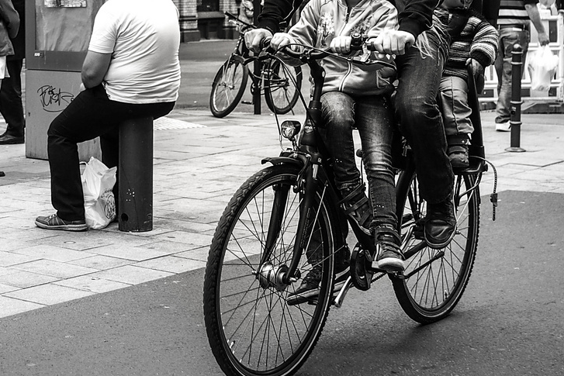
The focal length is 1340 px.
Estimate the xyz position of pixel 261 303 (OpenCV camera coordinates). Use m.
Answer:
(-0.07, 0.40, 4.70)

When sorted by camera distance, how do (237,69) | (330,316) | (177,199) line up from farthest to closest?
(237,69) > (177,199) > (330,316)

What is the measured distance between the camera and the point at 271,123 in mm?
15401

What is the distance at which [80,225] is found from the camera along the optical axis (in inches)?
320

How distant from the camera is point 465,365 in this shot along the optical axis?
523cm

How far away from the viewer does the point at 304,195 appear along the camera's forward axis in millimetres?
4773

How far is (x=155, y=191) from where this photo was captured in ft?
32.4

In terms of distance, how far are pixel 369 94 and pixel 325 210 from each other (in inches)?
20.8

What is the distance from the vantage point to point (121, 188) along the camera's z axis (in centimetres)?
811

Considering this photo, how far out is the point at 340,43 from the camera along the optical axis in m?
4.76

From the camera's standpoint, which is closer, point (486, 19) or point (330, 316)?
point (330, 316)

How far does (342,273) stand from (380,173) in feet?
1.35

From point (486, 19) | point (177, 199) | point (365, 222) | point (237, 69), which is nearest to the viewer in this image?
point (365, 222)

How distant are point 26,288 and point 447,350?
2.18 meters

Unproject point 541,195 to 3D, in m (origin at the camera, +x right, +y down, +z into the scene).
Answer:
(1.84, 0.05, 9.67)

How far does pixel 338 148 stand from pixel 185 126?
404 inches

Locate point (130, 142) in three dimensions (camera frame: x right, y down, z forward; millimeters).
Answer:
(-917, -277, 8073)

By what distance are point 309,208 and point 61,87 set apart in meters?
6.23

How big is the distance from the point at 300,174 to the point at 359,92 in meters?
0.48

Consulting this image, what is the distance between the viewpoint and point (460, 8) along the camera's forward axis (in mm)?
6471

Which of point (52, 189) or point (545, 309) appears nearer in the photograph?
point (545, 309)

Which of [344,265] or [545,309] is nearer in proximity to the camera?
[344,265]

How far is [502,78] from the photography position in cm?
1473
